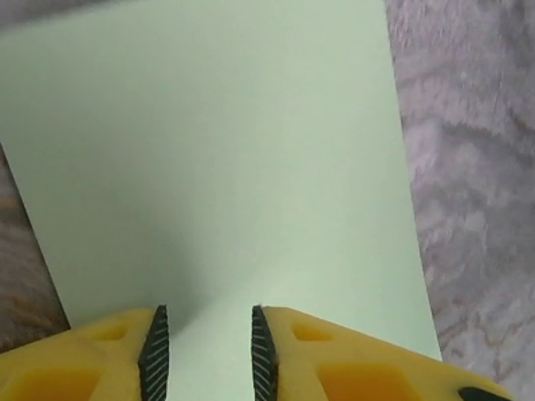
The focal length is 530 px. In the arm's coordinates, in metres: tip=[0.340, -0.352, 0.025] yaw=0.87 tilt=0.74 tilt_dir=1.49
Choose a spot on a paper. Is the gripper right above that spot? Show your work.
Paper: at (209, 164)
Where the gripper would land: (181, 319)
Offset right in the picture ≈ 0.007 m
Offset up in the picture ≈ 0.029 m
Picture right, in the arm's axes = (cos(yaw), sin(yaw)) = (cos(0.87), sin(0.87)) = (0.645, 0.764)
Picture up, in the arm's axes = (-sin(yaw), cos(yaw)) = (-0.764, 0.645)
Move = offset right × picture right + offset up × picture up = 0.007 × (0.645, 0.764) + 0.029 × (-0.764, 0.645) = (-0.018, 0.024) m
New position = tip + move = (0.340, -0.352) + (-0.018, 0.024) = (0.322, -0.328) m
Length of the move = √((-0.018)² + 0.024²) = 0.030 m
Lined up (within 0.02 m)? 0.030 ≥ 0.02, so no
